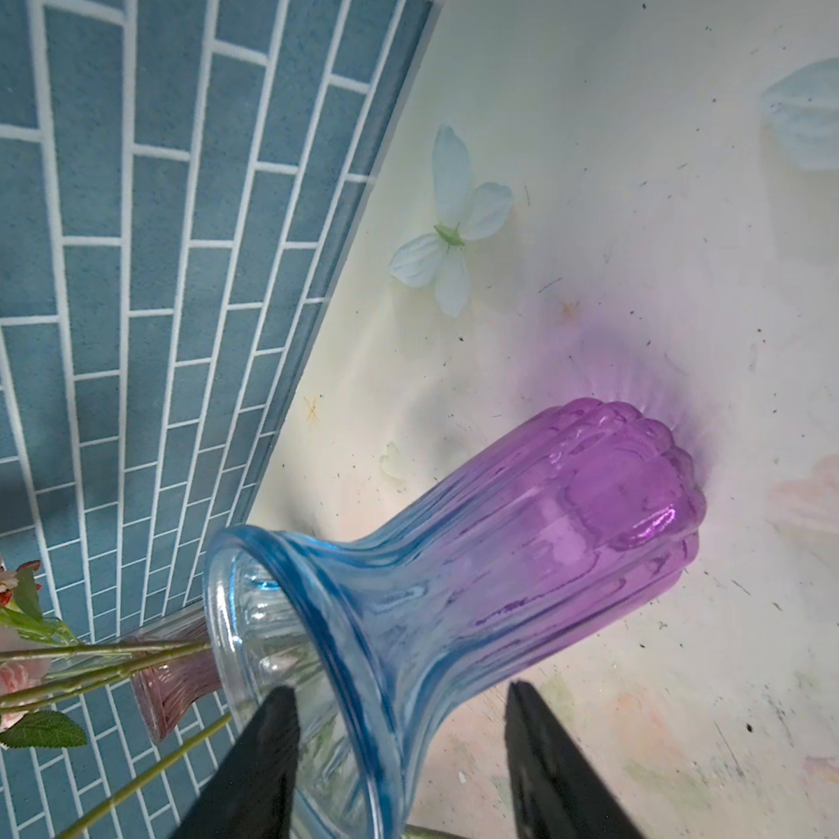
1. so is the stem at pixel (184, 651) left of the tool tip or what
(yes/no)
Yes.
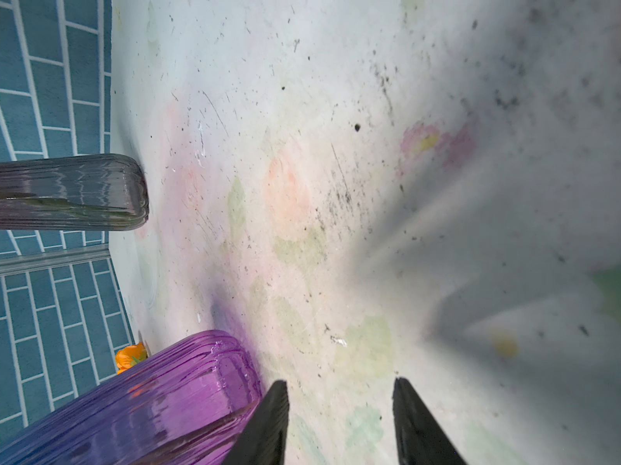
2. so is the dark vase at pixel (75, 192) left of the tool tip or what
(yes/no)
Yes.
